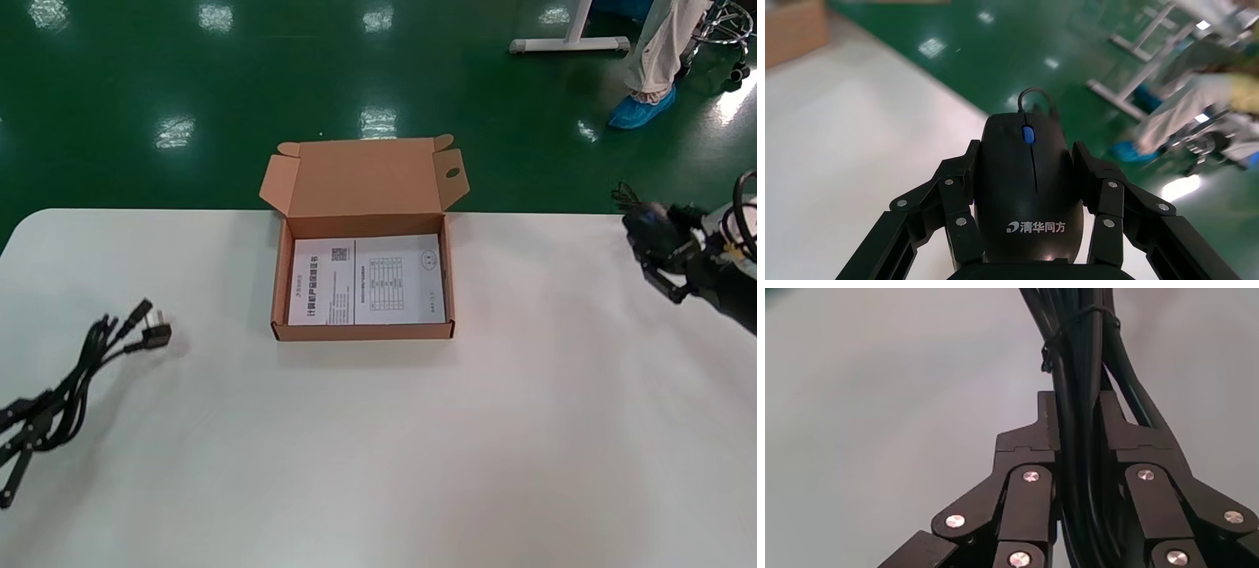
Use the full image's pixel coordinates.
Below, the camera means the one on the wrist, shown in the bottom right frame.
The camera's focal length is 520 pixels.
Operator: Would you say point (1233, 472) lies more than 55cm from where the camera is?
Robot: No
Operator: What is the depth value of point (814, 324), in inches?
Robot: 16.9
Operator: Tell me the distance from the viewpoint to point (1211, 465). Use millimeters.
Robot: 241
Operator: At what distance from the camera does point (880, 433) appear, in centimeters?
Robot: 34.2
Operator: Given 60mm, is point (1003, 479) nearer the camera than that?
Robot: No
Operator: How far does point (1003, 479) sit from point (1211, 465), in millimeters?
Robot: 151
